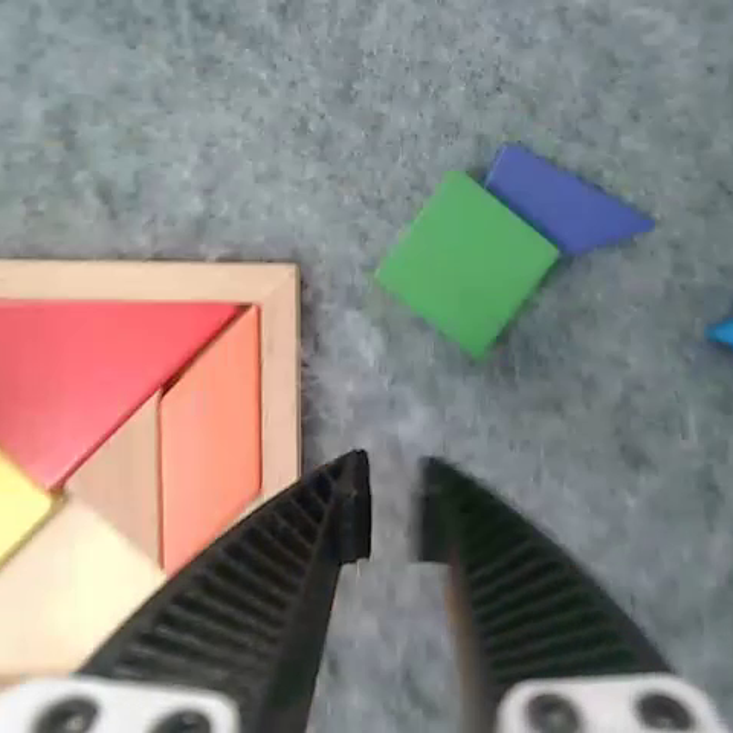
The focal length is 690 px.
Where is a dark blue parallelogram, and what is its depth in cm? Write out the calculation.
Location: (564, 200)
Edges: (489, 169), (617, 241)
Size in the image = sqrt((617 - 489)^2 + (241 - 169)^2) = 147 px
Real size: about 4.0 cm
Depth = focal length * real size / size in the image = 690 * 4.0 / 147 = 18.8 cm
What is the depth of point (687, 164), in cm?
20.0
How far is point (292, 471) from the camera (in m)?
0.186
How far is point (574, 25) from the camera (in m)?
0.195
